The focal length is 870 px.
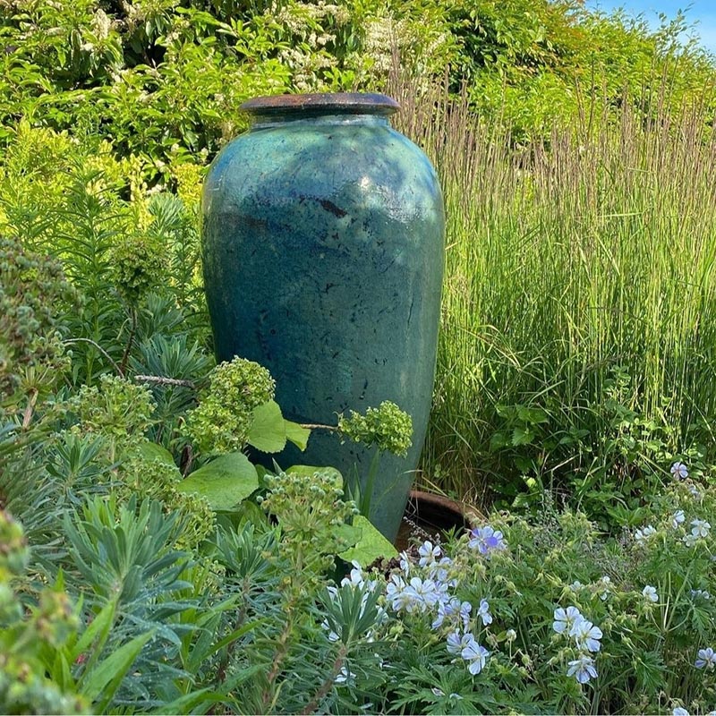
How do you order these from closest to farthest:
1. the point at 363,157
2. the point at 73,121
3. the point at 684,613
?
the point at 684,613, the point at 363,157, the point at 73,121

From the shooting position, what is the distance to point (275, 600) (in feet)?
4.84

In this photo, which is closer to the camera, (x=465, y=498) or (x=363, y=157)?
(x=363, y=157)

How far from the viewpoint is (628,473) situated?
3324mm

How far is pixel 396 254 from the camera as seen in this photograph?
2.42 meters

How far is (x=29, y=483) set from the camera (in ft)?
3.95

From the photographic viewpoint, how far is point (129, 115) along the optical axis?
15.6 feet

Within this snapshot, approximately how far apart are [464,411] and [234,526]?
142cm

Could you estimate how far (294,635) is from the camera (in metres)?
1.19

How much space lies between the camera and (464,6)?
25.2 feet

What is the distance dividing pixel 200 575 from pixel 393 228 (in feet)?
4.38

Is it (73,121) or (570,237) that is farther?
(73,121)

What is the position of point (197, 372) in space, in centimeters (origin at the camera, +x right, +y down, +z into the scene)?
(-45, 4, 247)

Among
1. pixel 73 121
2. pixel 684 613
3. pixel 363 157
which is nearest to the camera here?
pixel 684 613

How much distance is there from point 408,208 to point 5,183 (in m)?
1.38

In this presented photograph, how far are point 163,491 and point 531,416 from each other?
1.93m

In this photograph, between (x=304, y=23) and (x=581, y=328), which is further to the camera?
(x=304, y=23)

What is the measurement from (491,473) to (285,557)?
89.6 inches

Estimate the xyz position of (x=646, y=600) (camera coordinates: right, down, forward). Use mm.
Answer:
(537, 452, 1622)

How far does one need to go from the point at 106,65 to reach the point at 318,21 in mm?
1485

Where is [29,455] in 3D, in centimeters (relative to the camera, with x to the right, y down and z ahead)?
(-47, 14, 125)

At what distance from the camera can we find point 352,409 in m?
2.48

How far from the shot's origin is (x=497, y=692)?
1.50 m
